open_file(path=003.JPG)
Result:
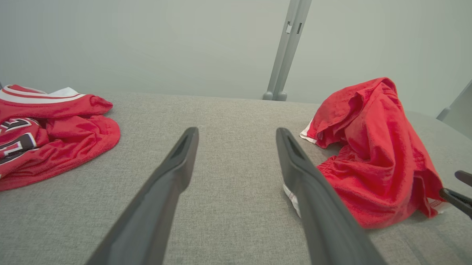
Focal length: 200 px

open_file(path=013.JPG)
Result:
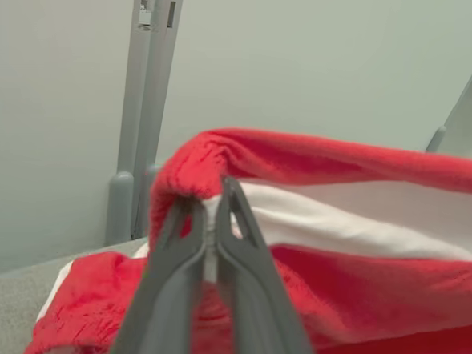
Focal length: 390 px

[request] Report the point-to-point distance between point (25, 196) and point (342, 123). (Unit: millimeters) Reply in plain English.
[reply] My estimate is 637 millimetres.
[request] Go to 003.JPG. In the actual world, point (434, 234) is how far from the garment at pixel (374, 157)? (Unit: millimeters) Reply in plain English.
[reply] Around 133 millimetres.
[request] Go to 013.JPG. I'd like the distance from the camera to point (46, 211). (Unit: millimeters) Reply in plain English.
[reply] Depth: 533 millimetres.
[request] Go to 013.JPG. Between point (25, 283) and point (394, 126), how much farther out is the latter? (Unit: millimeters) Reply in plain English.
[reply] by 748 millimetres
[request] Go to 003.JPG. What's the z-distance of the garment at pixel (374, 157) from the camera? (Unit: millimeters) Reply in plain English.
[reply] 210 millimetres.
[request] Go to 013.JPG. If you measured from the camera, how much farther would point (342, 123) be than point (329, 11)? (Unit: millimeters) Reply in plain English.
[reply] It's 206 millimetres deeper.
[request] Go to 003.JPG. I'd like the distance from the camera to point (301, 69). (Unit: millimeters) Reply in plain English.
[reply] Estimated at 712 millimetres.
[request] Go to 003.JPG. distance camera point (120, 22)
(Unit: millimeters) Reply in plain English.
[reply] That's 520 millimetres.
